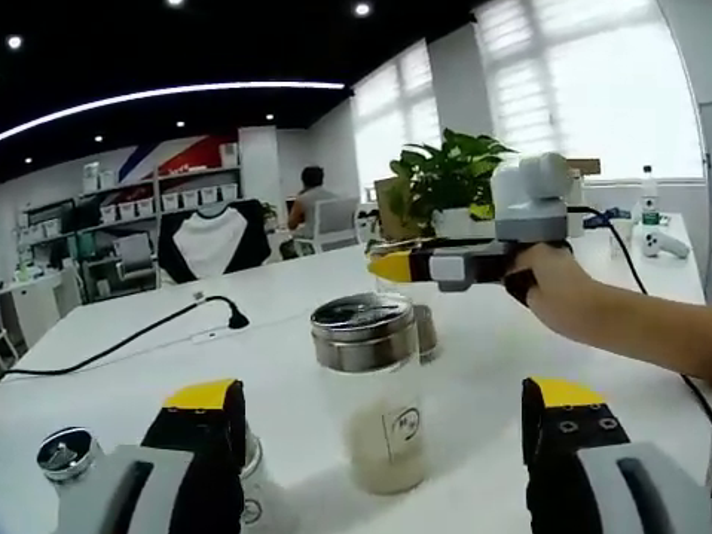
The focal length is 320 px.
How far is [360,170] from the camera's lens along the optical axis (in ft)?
13.59

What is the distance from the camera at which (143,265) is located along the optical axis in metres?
3.56

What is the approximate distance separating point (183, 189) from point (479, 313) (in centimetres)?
490.7

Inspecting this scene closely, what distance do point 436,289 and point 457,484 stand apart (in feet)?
1.42

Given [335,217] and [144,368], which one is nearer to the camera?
[144,368]

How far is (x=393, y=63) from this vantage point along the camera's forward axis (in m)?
3.11

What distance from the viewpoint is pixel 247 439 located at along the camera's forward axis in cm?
12.5

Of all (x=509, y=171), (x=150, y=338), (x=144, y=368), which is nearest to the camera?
(x=509, y=171)

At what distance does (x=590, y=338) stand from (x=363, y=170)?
413.1 centimetres

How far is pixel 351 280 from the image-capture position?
729 mm

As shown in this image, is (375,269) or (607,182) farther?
(607,182)

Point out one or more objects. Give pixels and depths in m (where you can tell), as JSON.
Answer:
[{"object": "pale-filled jar", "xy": [373, 390], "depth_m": 0.143}, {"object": "small bottle", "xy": [262, 506]}]

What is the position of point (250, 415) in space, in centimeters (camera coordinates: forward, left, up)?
(26.1, 10.2, -14.0)

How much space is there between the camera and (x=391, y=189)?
871 mm

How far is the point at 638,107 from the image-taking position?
117.6 cm

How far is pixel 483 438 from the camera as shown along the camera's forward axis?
0.19 metres

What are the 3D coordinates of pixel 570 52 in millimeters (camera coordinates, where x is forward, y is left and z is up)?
(1449, -1504, 1528)

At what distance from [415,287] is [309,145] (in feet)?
17.20
